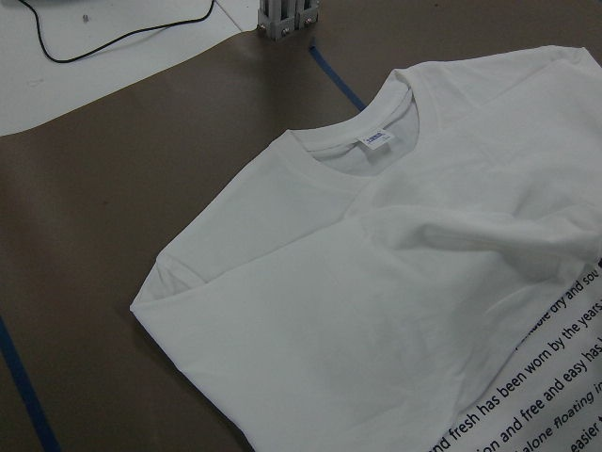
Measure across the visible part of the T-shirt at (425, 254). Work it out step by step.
Physical size ~ 28.4 cm
Endpoints: (300, 131), (516, 344)
Size in the image = sqrt((516 - 300)**2 + (344 - 131)**2) = 303 px
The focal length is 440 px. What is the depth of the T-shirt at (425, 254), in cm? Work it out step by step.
Depth = focal length * physical size / size in the image = 440 * 28.4 / 303 = 41.2 cm
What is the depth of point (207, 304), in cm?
37.1
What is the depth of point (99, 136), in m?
0.439
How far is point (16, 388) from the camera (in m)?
0.337
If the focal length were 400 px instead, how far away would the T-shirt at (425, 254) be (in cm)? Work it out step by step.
Depth = focal length * physical size / size in the image = 400 * 28.4 / 303 = 37.5 cm
